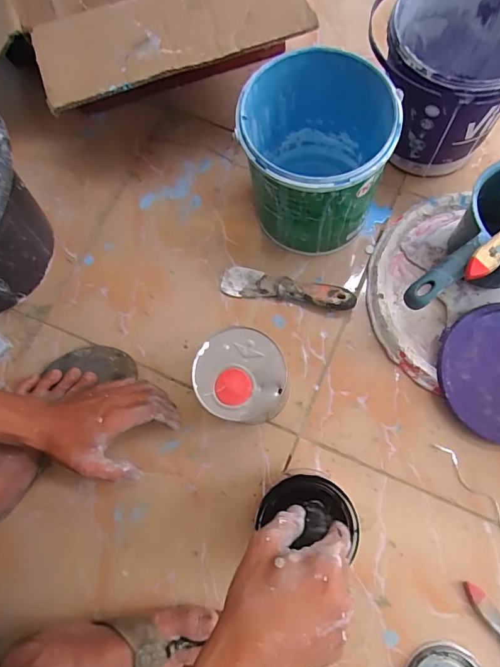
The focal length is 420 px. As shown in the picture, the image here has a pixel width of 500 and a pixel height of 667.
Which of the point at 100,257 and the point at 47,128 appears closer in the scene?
the point at 100,257

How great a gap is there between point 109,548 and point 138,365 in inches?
9.28

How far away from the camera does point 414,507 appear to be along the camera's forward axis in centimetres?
51.7

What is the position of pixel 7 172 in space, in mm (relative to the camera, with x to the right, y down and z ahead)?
(-271, -183, 495)

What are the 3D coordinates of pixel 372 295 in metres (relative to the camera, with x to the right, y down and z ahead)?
(0.176, -0.055, 0.578)

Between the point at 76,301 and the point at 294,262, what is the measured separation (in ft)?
1.09

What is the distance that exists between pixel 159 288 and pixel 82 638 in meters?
0.43

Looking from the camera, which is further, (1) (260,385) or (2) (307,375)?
(2) (307,375)

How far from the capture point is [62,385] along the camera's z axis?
0.58m

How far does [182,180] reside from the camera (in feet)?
2.28

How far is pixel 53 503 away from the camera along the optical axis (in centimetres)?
57.4

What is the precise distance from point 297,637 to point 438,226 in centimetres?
54.0

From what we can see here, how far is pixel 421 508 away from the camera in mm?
516

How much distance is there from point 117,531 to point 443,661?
0.42 metres

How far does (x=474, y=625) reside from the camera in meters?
0.48

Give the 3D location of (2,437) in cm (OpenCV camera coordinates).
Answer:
(-26.5, 11.2, 47.9)

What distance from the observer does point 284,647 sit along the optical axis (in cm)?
28.6

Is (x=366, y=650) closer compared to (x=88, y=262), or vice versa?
(x=366, y=650)

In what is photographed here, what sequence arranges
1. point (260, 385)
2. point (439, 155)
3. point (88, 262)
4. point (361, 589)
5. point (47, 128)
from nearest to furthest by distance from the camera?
1. point (260, 385)
2. point (361, 589)
3. point (439, 155)
4. point (88, 262)
5. point (47, 128)

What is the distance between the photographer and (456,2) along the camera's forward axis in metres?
0.51

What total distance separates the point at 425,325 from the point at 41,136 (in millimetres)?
717

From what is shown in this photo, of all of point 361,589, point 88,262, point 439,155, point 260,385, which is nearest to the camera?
point 260,385

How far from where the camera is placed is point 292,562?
1.017 feet
